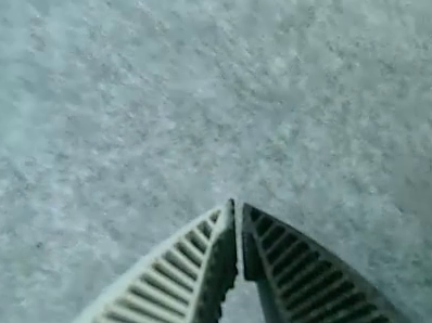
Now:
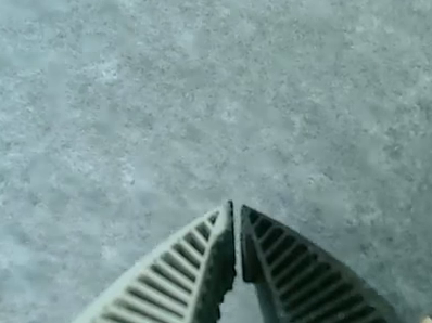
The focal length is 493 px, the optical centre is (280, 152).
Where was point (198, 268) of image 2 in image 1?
on the gripper
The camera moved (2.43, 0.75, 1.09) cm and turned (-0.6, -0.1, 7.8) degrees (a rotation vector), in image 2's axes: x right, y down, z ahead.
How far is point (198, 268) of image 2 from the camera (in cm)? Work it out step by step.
Same point in image 1: it moves with the camera, so can't triangulate
Depth by eye ~ 10.6 cm
